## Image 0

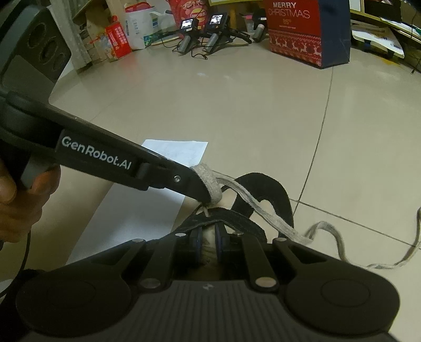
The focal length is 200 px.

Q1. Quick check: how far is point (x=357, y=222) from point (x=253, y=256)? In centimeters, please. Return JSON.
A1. {"result_cm": 18.9}

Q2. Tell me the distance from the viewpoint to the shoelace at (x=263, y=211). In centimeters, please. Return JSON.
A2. {"result_cm": 16.4}

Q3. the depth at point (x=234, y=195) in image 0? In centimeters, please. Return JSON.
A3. {"result_cm": 20.6}

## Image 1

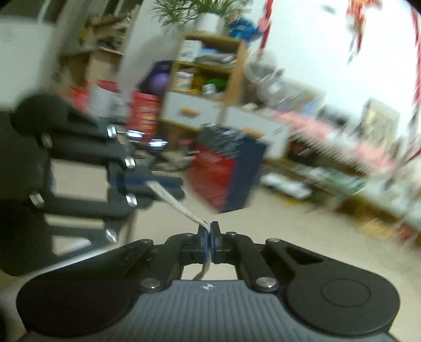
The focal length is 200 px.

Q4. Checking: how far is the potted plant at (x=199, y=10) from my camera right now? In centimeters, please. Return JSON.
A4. {"result_cm": 96.7}

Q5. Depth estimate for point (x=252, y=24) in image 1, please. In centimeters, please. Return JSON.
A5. {"result_cm": 102.5}

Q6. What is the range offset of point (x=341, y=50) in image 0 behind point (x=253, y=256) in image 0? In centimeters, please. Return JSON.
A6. {"result_cm": 32.8}

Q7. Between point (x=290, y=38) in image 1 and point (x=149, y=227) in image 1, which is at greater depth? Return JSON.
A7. {"result": "point (x=290, y=38) in image 1"}

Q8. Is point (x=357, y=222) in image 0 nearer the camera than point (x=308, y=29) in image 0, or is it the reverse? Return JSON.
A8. {"result": "point (x=357, y=222) in image 0"}

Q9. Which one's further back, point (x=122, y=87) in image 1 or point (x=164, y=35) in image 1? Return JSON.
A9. {"result": "point (x=122, y=87) in image 1"}

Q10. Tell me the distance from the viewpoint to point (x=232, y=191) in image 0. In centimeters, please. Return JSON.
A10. {"result_cm": 21.0}

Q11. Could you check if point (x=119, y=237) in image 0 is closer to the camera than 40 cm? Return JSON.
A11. {"result": true}

